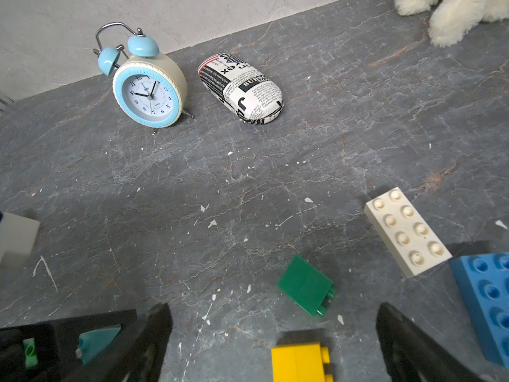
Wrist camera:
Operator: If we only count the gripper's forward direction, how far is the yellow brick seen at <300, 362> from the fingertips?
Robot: 2.8 centimetres
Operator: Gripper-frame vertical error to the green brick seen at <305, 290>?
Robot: down 6.2 centimetres
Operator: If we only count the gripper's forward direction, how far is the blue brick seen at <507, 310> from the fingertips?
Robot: 3.2 centimetres
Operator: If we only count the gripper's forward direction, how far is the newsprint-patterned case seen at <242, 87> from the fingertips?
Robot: 23.3 centimetres
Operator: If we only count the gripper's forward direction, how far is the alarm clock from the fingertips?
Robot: 24.5 centimetres
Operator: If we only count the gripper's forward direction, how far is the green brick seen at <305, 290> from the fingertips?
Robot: 6.4 centimetres
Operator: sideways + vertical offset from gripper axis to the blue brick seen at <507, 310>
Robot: right 15.1 centimetres, then down 4.0 centimetres
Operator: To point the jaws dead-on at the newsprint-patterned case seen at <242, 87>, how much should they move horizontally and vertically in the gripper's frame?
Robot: left 4.6 centimetres, then up 7.7 centimetres
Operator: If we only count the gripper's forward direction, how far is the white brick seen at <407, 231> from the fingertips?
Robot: 8.1 centimetres
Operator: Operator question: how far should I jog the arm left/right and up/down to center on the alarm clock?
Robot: left 17.2 centimetres, then up 7.4 centimetres
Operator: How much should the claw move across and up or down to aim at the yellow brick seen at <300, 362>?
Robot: right 1.7 centimetres, then down 9.1 centimetres
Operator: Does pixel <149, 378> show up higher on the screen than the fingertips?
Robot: no
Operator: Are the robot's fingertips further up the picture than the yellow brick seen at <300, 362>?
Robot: yes
